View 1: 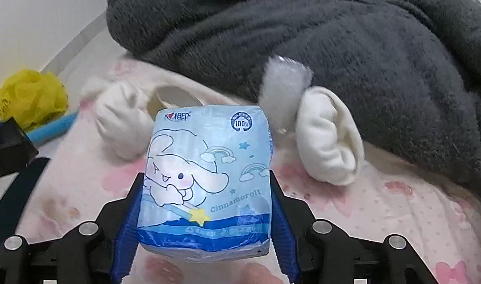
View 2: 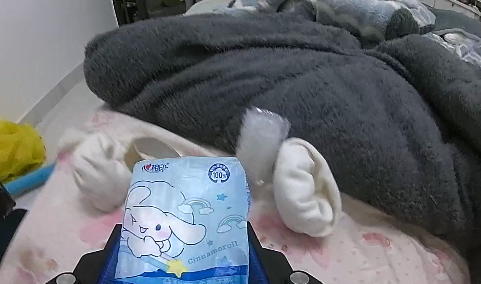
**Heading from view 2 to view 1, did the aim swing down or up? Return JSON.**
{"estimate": "down"}

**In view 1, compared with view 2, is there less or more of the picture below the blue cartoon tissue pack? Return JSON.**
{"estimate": "more"}

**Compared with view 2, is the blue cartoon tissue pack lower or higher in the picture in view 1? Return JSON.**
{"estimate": "higher"}

